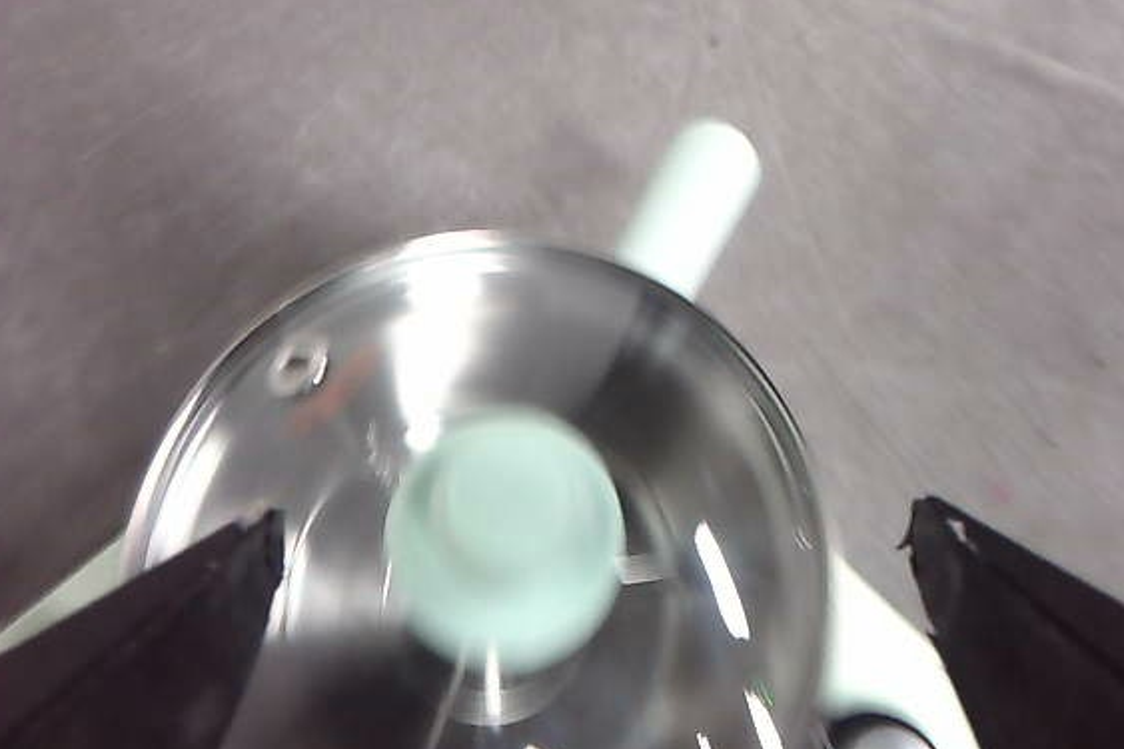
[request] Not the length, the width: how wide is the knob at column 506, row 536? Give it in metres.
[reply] 0.048 m, roughly.
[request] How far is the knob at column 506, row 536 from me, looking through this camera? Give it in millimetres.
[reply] Estimated at 168 mm.
